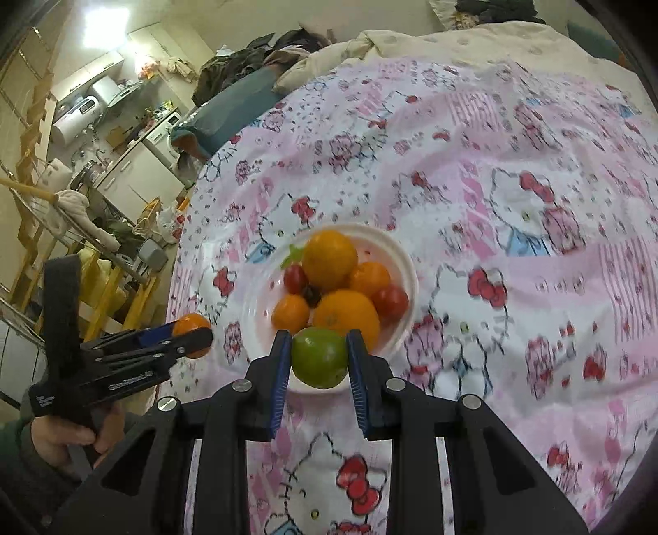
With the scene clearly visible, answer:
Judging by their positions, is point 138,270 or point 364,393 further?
point 138,270

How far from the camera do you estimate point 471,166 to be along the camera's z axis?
0.277 metres

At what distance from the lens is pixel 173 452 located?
46mm

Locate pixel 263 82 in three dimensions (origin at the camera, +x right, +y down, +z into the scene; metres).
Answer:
(-0.165, -0.571, 0.587)

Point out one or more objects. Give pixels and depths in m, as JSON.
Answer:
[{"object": "green fruit", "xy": [318, 357], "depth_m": 0.112}]

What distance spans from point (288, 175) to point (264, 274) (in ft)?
0.633

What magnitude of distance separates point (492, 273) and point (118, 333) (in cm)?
36.0

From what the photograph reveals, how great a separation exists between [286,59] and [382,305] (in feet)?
2.914

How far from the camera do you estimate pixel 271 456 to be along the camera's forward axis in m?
0.202

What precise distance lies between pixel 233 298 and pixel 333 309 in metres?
0.172

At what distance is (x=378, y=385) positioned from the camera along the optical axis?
77mm

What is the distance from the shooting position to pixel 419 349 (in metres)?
0.203

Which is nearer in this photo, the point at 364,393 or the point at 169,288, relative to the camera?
the point at 364,393

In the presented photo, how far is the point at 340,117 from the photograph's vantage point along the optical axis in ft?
1.388

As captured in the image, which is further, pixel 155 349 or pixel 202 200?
pixel 202 200

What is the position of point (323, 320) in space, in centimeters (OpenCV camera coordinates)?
(0.4, 4.0, 21.2)

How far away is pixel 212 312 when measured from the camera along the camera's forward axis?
0.328m

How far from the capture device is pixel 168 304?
426mm
